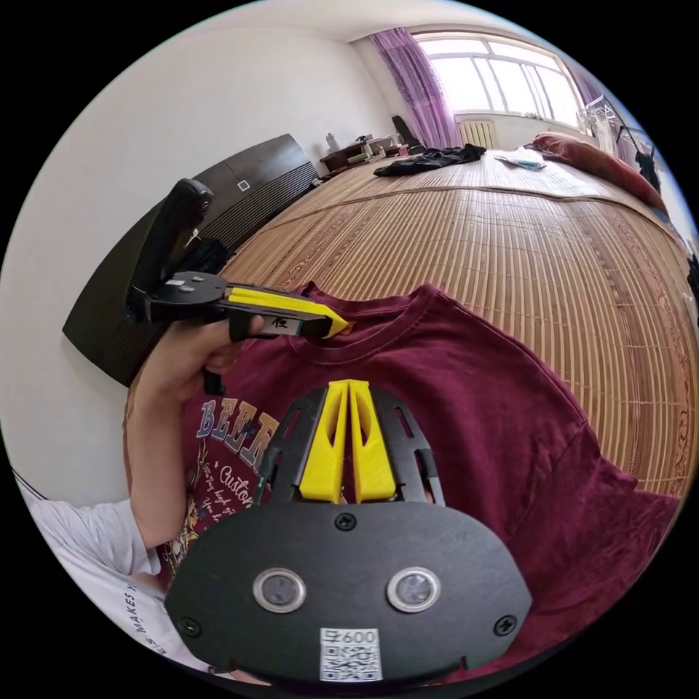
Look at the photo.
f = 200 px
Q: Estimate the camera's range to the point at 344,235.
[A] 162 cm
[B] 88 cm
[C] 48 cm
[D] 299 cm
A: [C]
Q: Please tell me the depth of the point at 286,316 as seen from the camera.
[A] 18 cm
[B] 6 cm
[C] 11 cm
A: [A]
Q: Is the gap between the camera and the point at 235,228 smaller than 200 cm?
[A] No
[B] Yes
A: [B]
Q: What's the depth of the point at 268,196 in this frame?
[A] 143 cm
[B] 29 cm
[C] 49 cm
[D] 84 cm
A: [A]
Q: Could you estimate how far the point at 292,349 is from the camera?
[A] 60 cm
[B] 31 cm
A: [B]
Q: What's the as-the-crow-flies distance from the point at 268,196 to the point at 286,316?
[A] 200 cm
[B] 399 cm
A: [A]
